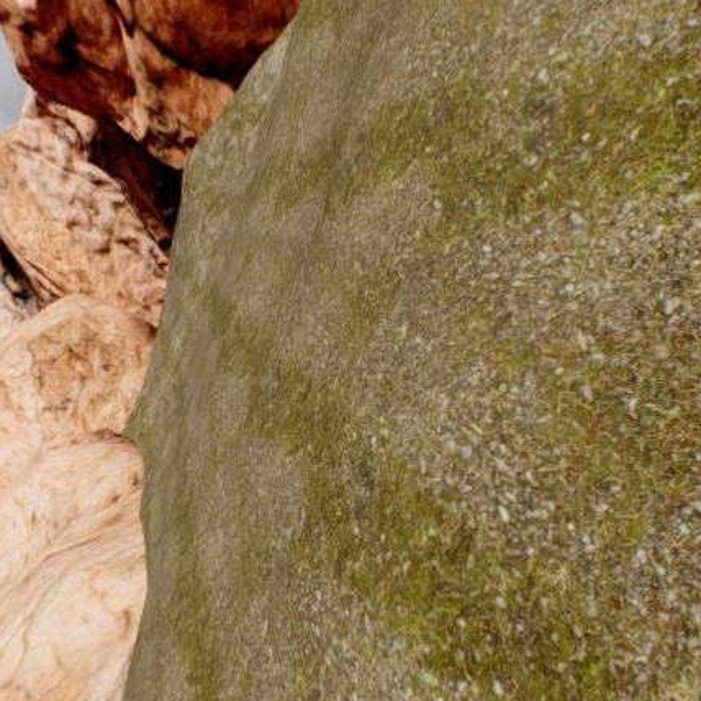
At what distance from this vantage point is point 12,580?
1492cm

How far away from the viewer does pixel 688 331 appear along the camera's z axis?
2.74 meters

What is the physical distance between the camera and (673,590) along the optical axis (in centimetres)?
229

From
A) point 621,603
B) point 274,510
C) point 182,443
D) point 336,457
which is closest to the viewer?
point 621,603

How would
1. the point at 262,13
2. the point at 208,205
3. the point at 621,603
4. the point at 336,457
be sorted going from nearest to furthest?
the point at 621,603 → the point at 336,457 → the point at 262,13 → the point at 208,205

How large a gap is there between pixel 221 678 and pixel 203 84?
71.6 feet

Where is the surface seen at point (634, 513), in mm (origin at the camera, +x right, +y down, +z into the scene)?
(1362, 799, 2569)

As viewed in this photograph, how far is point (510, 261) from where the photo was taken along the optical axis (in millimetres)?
3901

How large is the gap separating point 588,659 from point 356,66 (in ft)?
26.5

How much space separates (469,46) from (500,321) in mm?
3103

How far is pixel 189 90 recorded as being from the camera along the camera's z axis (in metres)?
21.7

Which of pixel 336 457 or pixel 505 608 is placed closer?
pixel 505 608

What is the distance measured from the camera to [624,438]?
109 inches

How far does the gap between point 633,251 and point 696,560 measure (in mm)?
1701

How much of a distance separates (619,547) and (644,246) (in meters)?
1.65

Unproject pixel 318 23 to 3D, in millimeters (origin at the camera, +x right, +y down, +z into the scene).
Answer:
(-685, -6321, 10960)

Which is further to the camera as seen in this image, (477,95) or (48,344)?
(48,344)

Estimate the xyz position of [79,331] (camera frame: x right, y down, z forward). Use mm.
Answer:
(-15167, -968, 28403)

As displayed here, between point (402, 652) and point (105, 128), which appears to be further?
point (105, 128)

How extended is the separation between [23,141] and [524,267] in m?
68.1

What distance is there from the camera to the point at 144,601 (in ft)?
33.9

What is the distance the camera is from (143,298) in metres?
60.9

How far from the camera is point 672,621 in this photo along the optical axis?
224 centimetres
